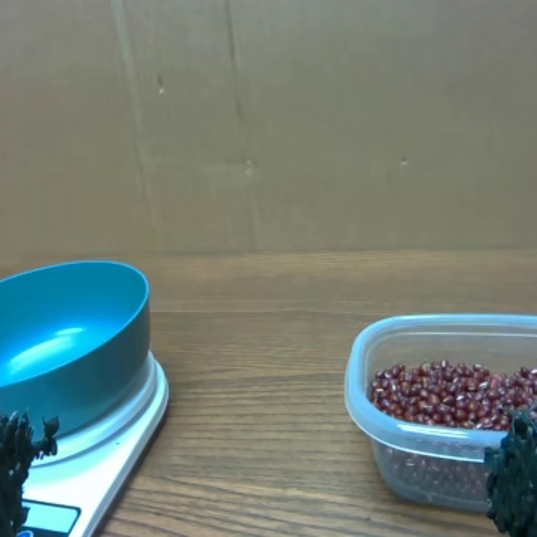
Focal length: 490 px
Prompt: Does the bowl located at (x=32, y=349) lie left or right of the jaws?
a: right b: left
Response: b

Prompt: Which way and how far, horizontally and vertically, to line the fingers up with the scale located at (x=75, y=482)?
a: 0.123 meters to the right and 0.179 meters down b: 0.123 meters to the left and 0.179 meters up c: 0.123 meters to the left and 0.179 meters down d: 0.123 meters to the right and 0.179 meters up
Response: c

Prompt: Compute the distance along the gripper's forward axis from the finger tips to the bowl located at (x=32, y=349).
a: 0.267 meters b: 0.519 meters
Response: a

Prompt: Tell me the along-axis distance from the gripper's tips to the scale located at (x=75, y=482).
a: 0.412 meters b: 0.246 meters c: 0.690 meters d: 0.146 meters
Response: d

